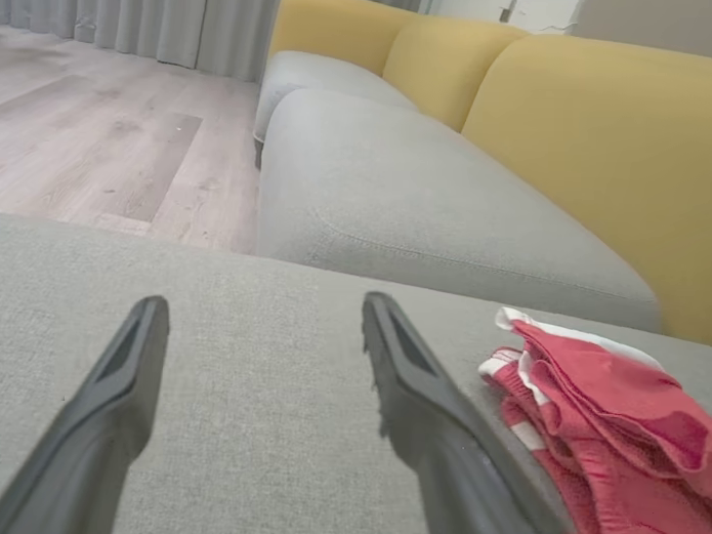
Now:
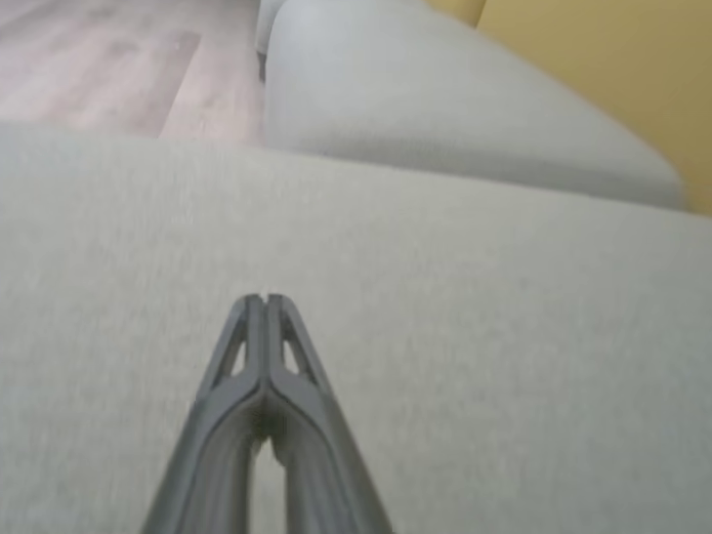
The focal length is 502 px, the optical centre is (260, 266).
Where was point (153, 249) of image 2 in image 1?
hidden
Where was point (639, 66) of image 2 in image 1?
[613, 182]
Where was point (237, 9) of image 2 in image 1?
[238, 97]
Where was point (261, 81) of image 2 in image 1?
[257, 169]
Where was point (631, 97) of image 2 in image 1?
[606, 211]
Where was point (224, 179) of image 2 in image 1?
[214, 295]
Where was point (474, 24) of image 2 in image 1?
[459, 129]
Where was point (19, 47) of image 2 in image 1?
[27, 122]
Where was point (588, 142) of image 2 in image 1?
[566, 256]
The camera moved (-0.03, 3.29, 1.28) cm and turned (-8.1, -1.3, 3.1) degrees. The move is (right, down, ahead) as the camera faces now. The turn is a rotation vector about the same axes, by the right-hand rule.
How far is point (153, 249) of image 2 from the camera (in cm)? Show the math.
Match in image 1: hidden, so can't triangulate
Depth ~ 28.2 cm
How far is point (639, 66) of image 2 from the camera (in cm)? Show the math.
Match in image 1: (613, 182)
Lens distortion: too large to triangulate
Depth ~ 86.1 cm
